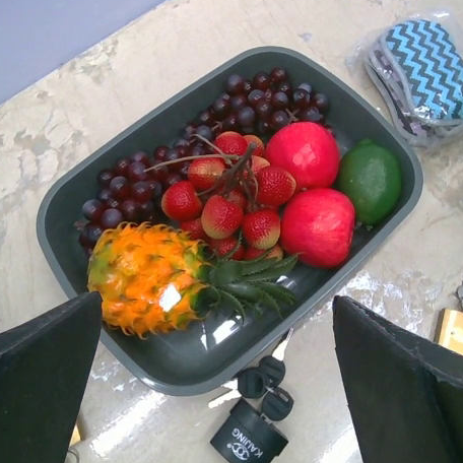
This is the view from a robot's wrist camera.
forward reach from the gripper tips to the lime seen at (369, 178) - 226 mm.
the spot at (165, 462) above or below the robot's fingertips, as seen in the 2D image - Below.
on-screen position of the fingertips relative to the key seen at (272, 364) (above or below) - Above.
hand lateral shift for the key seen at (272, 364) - 44 mm right.
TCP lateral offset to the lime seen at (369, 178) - 141 mm right.
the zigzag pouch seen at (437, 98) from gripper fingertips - 404 mm.
